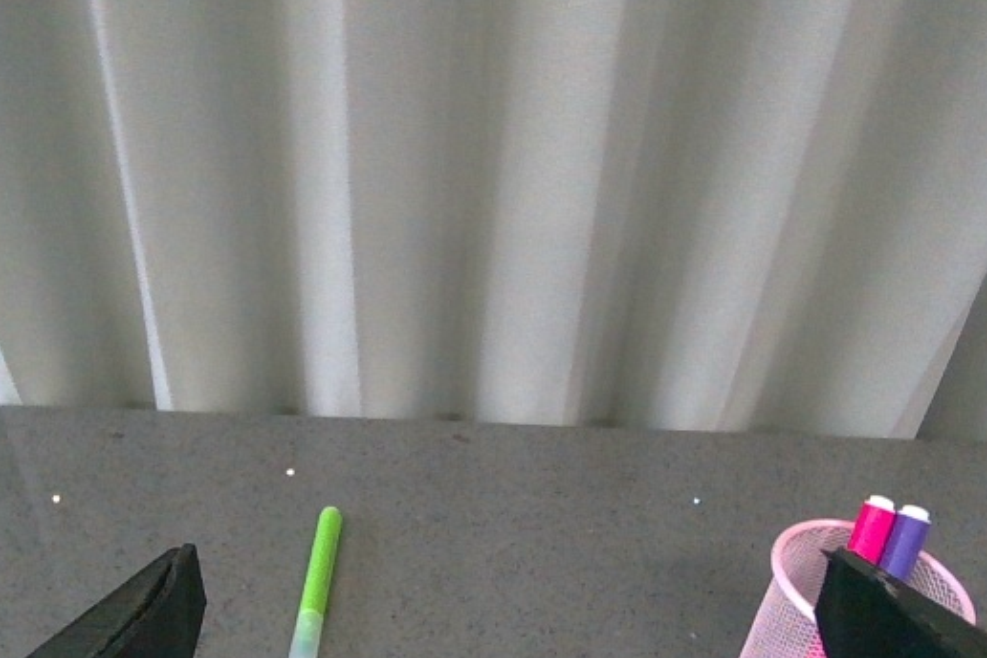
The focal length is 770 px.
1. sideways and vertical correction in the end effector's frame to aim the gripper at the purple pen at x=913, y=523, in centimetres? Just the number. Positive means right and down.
21, 14
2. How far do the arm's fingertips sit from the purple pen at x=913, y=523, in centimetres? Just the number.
32
